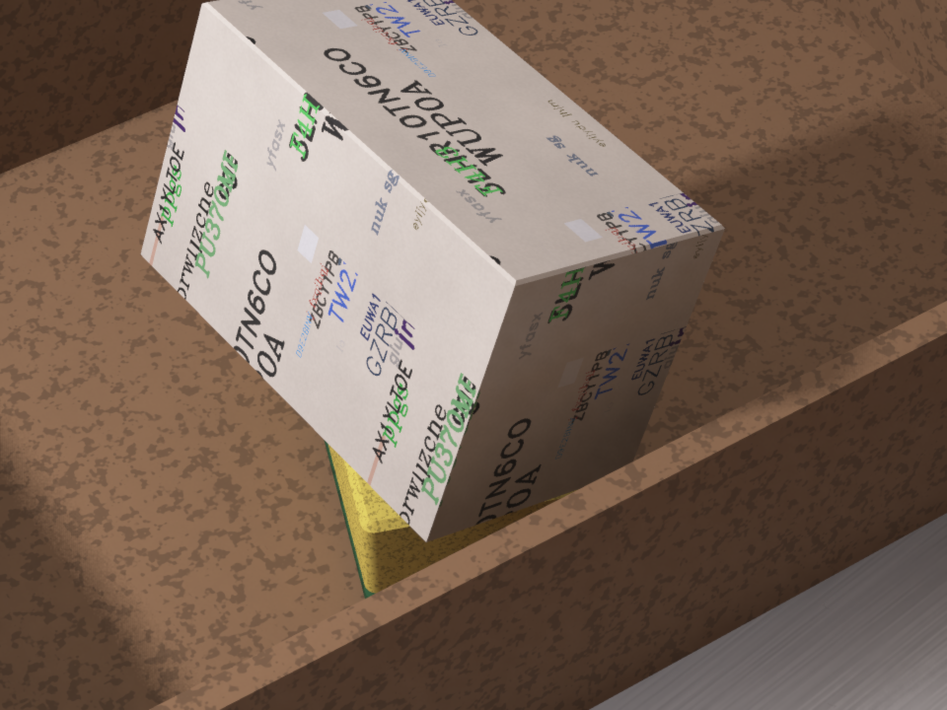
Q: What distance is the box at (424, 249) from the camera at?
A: Approximately 0.595 m.
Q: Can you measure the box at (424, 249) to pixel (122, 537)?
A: About 0.143 m, straight-line.
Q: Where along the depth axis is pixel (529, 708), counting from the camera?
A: 0.639 m.
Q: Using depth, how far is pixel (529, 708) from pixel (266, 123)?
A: Best guess: 0.153 m.
